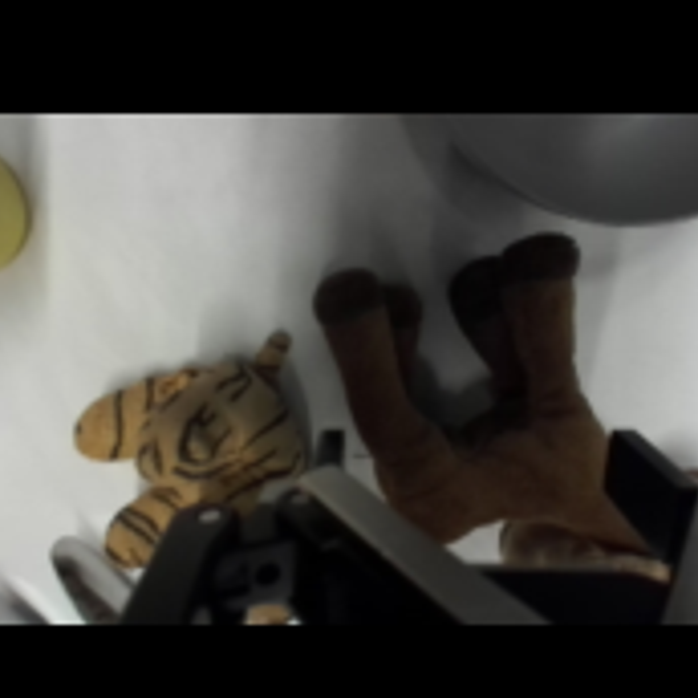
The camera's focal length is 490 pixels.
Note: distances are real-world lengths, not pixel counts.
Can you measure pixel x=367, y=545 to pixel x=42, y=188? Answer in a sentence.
A string stretched from pixel x=367, y=545 to pixel x=42, y=188 would measure 22.3 centimeters.

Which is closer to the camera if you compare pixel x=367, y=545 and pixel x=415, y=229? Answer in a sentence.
Comparing pixel x=367, y=545 and pixel x=415, y=229, the smaller distance from the camera belongs to pixel x=367, y=545.

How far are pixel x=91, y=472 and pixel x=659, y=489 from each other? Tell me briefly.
From pixel x=91, y=472 to pixel x=659, y=489 it is 25.0 centimeters.

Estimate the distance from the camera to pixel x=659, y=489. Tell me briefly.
In camera coordinates, pixel x=659, y=489 has a depth of 11.4 centimeters.

